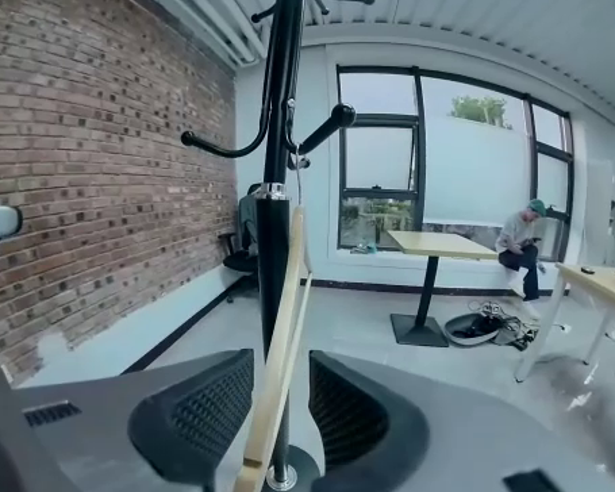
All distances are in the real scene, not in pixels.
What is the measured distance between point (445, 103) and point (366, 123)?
100.7 cm

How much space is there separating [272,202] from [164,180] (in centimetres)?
130.0

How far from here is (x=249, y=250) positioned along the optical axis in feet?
6.302

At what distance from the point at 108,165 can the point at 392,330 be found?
2.187m

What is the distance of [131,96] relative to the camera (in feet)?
2.440

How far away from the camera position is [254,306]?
1.878 meters

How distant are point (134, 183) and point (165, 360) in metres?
1.165

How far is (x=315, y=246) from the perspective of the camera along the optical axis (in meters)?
2.243

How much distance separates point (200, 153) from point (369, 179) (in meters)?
1.764

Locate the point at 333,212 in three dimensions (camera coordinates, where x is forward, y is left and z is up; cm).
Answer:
(213.2, -27.2, 34.6)

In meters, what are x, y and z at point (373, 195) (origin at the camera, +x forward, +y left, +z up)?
(2.282, -0.764, 0.576)

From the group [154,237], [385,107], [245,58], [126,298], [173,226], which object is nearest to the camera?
[126,298]

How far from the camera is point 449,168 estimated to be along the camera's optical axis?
6.763ft

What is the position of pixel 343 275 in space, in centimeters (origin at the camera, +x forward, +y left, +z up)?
(229.6, -41.4, -32.7)

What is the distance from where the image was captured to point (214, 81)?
4.772ft

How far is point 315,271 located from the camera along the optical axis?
7.605 feet

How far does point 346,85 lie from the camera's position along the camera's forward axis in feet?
6.382

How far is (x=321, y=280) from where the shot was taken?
2.337m

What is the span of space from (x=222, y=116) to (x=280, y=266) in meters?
2.041

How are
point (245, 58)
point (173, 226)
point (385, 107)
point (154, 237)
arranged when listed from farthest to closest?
point (385, 107), point (245, 58), point (173, 226), point (154, 237)

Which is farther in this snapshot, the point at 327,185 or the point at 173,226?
the point at 327,185

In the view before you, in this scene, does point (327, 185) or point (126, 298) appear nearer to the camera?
point (126, 298)

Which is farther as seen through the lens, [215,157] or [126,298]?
[215,157]
